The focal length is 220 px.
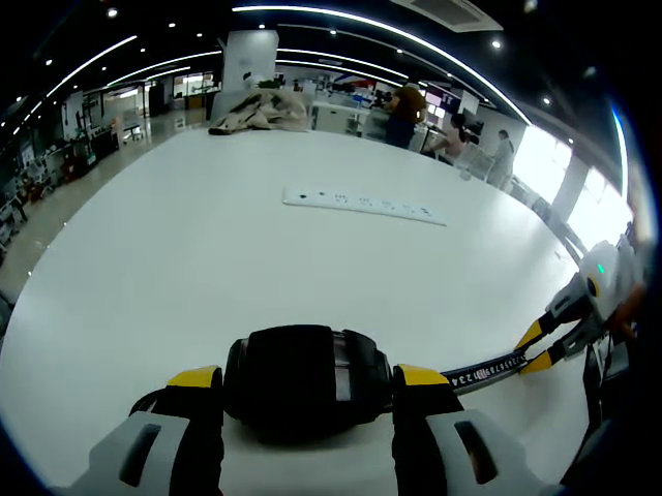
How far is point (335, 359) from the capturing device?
0.253 ft

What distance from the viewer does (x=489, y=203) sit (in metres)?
0.598

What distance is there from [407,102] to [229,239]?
2756 mm

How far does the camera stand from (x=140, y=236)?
21.9 centimetres

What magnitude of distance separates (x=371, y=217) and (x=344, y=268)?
128 mm

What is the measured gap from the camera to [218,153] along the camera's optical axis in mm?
452

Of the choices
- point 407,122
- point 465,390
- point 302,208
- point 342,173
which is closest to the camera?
point 465,390

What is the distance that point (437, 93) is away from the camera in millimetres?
2150

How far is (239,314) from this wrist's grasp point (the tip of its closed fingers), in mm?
93

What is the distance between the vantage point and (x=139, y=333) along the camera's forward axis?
0.139 metres

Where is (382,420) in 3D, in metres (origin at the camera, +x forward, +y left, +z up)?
(0.127, -0.049, -0.119)

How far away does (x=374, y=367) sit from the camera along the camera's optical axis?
82 millimetres

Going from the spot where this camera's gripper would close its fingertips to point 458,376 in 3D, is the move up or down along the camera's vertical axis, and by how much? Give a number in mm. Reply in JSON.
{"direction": "down", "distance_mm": 44}

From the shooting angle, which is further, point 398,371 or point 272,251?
point 272,251

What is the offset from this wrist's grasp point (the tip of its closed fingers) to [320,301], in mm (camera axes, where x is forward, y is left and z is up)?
(85, 1, 21)

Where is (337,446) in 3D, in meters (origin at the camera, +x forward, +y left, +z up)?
(0.111, -0.014, -0.128)

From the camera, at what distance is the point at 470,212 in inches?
17.83

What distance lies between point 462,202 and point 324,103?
9.844ft

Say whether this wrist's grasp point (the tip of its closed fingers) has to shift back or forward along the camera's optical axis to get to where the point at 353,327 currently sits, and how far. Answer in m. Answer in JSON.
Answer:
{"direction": "forward", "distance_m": 0.070}

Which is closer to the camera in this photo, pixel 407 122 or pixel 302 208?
pixel 302 208

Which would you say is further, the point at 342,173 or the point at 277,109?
the point at 277,109

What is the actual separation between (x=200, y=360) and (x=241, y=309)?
2.30 inches

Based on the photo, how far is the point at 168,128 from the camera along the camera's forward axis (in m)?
3.265

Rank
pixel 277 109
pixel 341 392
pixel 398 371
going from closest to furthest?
pixel 341 392 < pixel 398 371 < pixel 277 109

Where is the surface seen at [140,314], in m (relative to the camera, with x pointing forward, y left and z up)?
(0.151, 0.165, -0.050)

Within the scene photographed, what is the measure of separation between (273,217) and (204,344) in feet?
0.605

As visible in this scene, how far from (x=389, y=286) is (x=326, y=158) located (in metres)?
0.393
